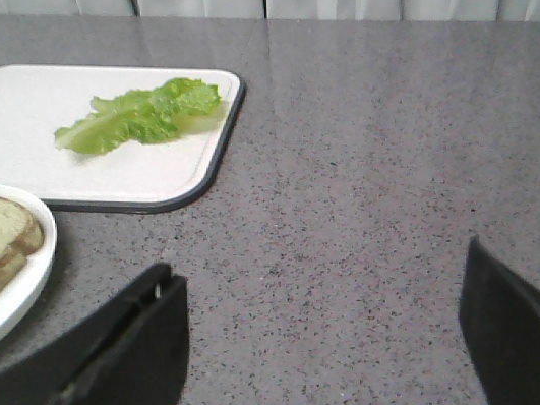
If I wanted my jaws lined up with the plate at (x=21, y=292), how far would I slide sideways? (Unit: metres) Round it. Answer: 0.19 m left, approximately.
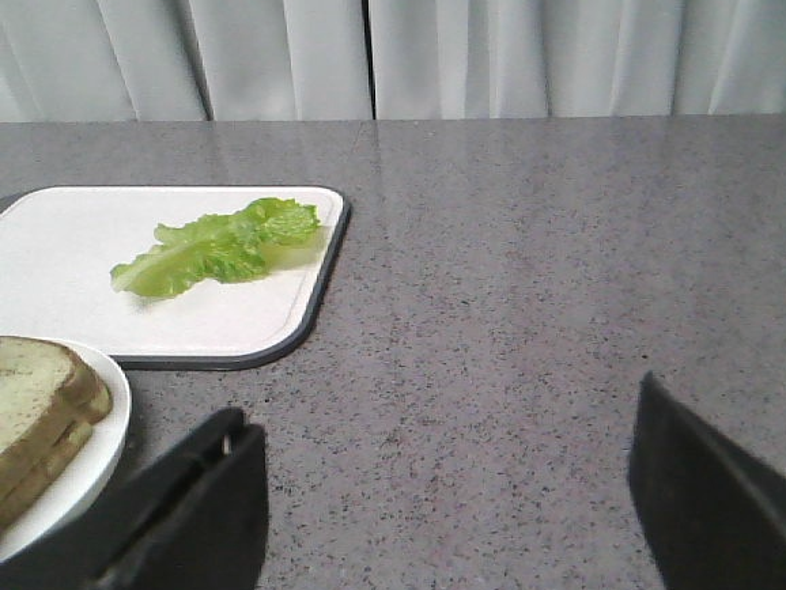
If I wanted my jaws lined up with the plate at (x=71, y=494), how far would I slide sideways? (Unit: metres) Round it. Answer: 0.18 m left, approximately.
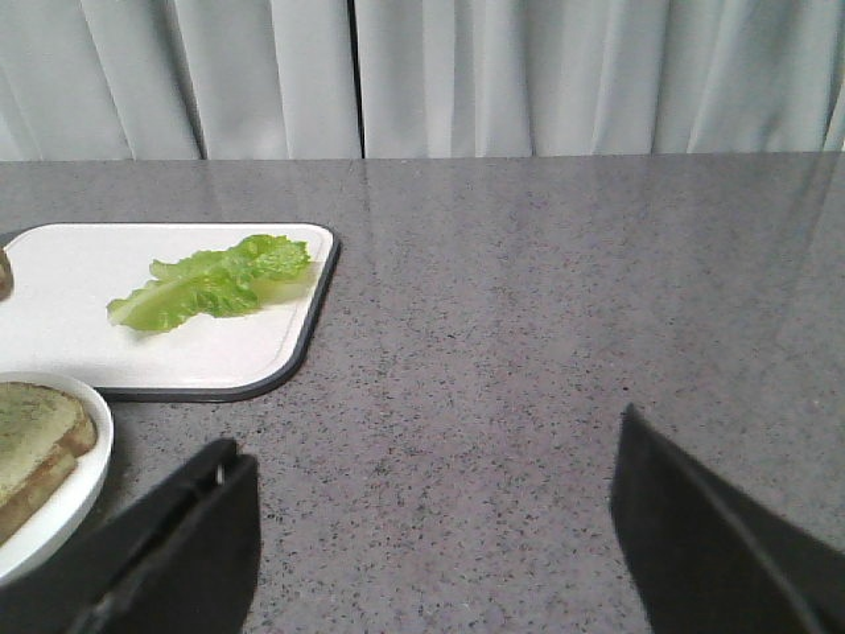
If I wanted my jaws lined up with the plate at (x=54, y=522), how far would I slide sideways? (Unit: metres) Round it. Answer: 0.19 m left, approximately.
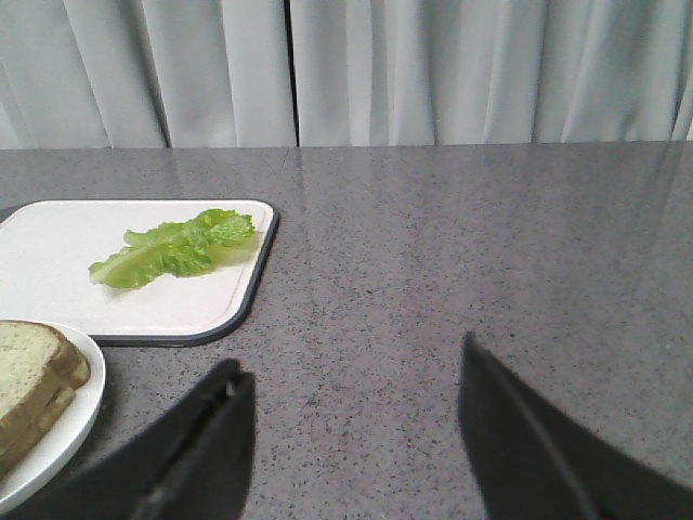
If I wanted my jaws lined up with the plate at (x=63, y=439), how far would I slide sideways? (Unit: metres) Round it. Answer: 0.18 m left, approximately.
